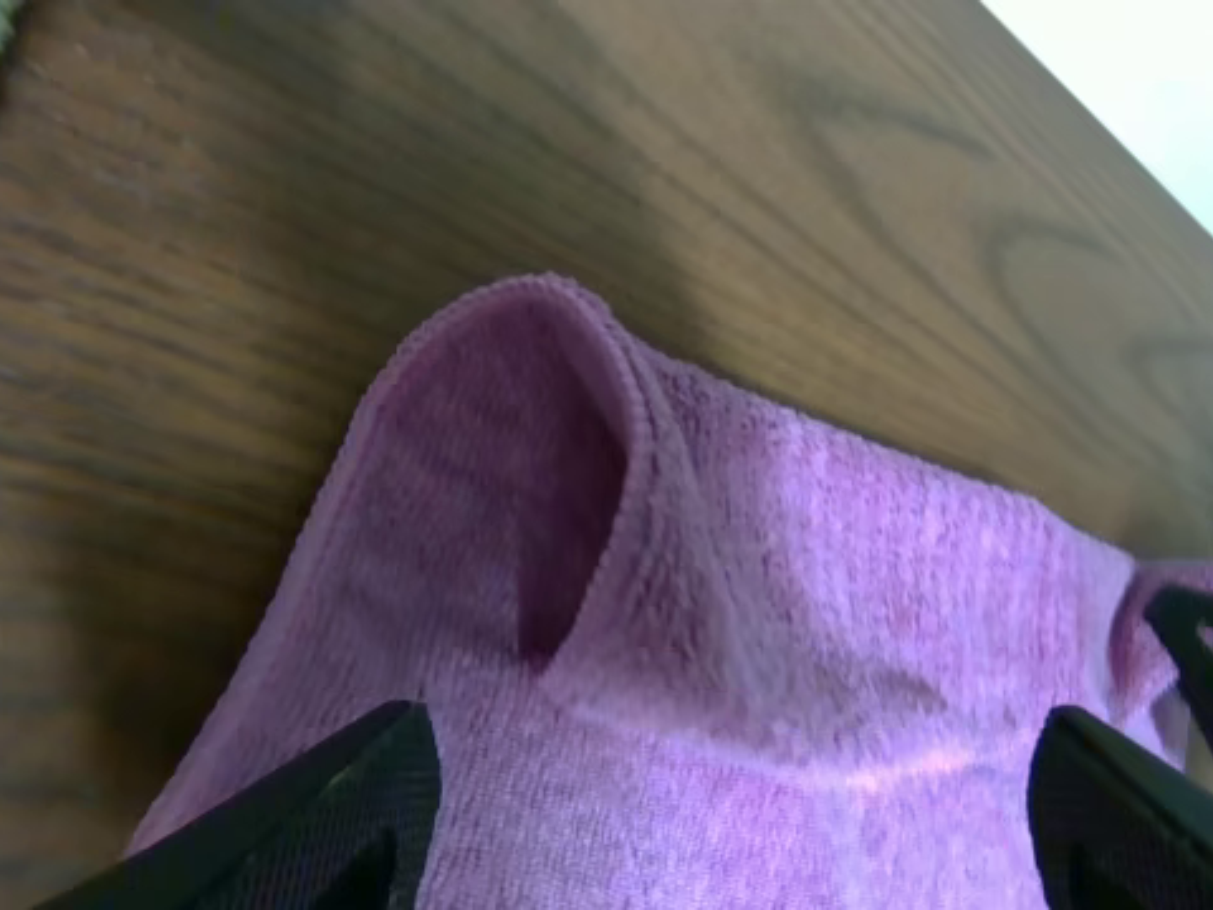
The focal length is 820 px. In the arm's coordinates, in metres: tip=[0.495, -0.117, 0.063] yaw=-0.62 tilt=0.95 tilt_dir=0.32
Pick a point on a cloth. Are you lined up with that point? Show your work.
Cloth: pixel (564, 471)
Going straight down, the gripper lands at: (495, 720)
Error right in the image ≈ 0.010 m
Error up in the image ≈ 0.046 m
Image right, in the arm's axes = (cos(yaw), sin(yaw)) = (cos(-0.62), sin(-0.62)) = (0.814, -0.581)
Image up, in the arm's axes = (-sin(yaw), cos(yaw)) = (0.581, 0.814)
Move = error right × image right + error up × image up = 0.010 × (0.814, -0.581) + 0.046 × (0.581, 0.814) = (0.035, 0.032) m
New position = tip + move = (0.495, -0.117) + (0.035, 0.032) = (0.530, -0.085) m
Length of the move = √(0.035² + 0.032²) = 0.047 m
Lined up (within 0.02 m)? 0.047 ≥ 0.02, so no
